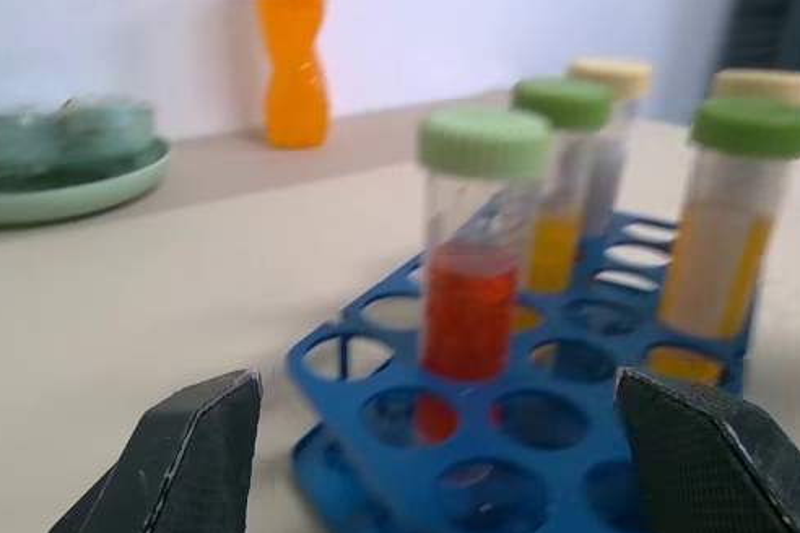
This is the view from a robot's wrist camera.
Is the light green cap at [576, 104] lost if only the left half of the frame is kept? Answer in JSON. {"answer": "yes"}
For someone looking through this camera's viewfinder, is the light green cap at [576, 104] on their right or left? Answer in JSON. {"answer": "right"}
